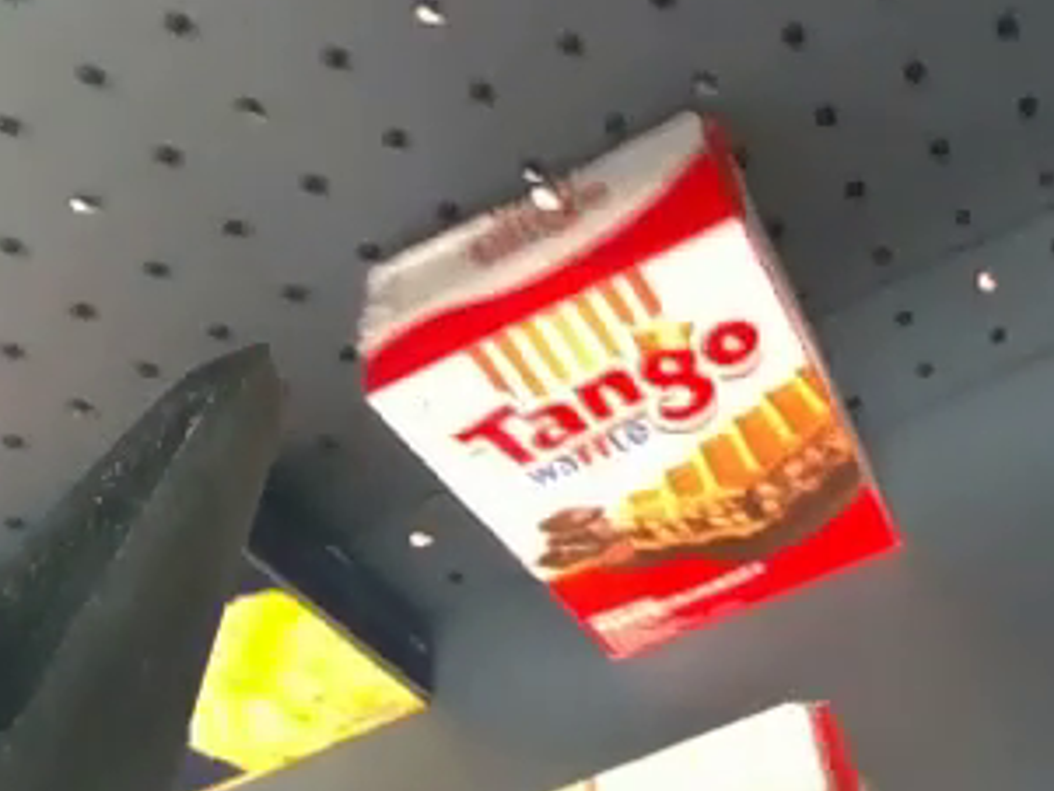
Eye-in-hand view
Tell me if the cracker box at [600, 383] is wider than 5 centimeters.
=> yes
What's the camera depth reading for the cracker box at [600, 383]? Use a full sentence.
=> The distance between the lens and the cracker box at [600, 383] is 28.1 centimeters.
